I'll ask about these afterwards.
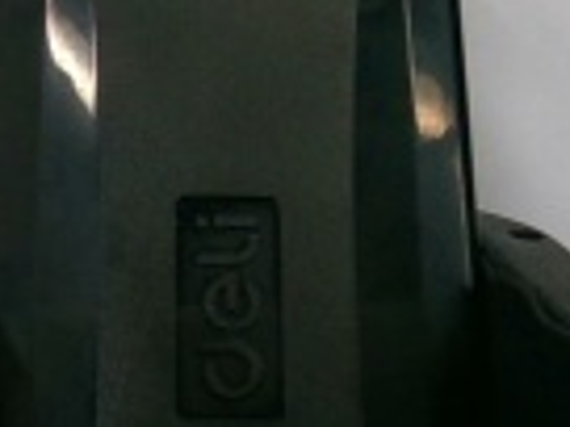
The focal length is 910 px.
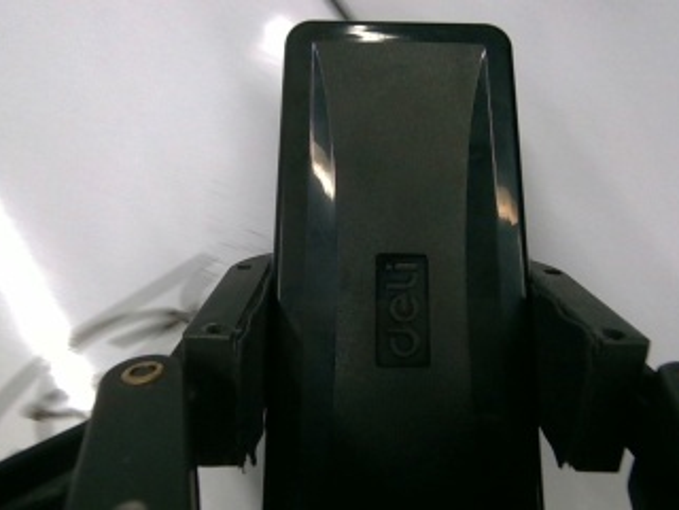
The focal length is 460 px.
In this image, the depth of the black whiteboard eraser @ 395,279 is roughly seventy-eight millimetres.
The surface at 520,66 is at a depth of one hundred thirty-nine millimetres.
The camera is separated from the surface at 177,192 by one hundred eighteen millimetres.
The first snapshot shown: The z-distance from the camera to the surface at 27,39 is seventy-nine millimetres.
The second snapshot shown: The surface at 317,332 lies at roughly seventy-six millimetres from the camera.
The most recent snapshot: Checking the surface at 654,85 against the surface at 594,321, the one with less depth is the surface at 594,321.
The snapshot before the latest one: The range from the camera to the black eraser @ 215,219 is seventy-nine millimetres.
